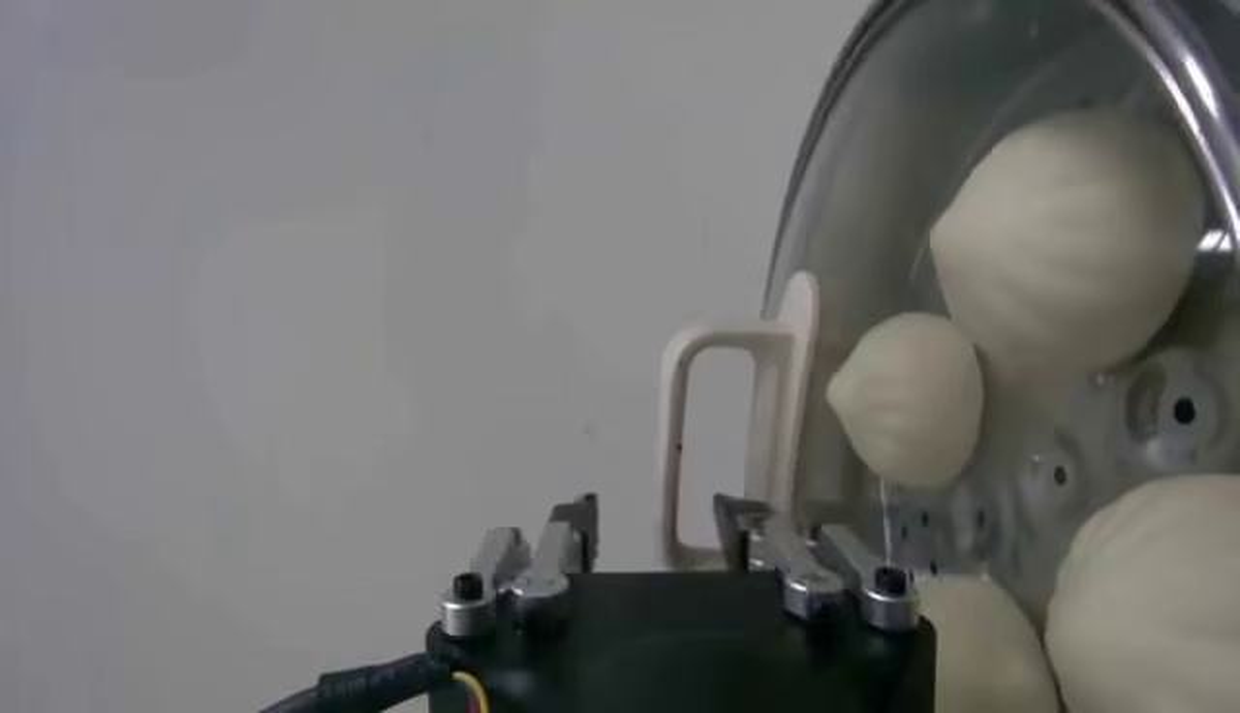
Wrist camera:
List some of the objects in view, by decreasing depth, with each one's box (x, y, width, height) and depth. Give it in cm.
- white steamed bun: [827, 312, 155, 176], 25.9 cm
- white steamed bun: [918, 575, 140, 138], 20.5 cm
- white steamed bun: [930, 110, 275, 264], 16.8 cm
- white steamed bun: [1046, 475, 194, 238], 12.3 cm

